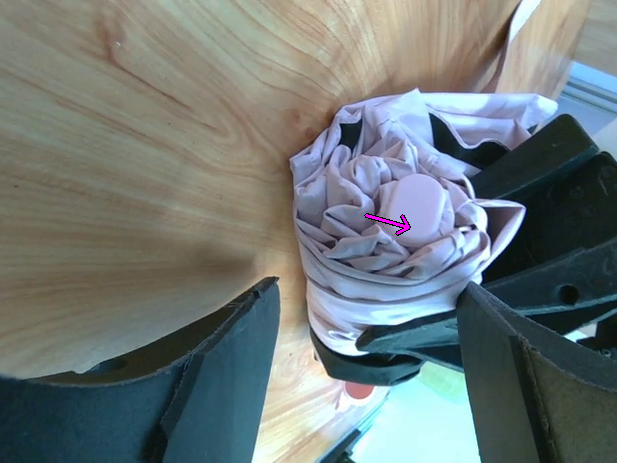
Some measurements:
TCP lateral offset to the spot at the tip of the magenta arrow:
Right: 0.5 inches.
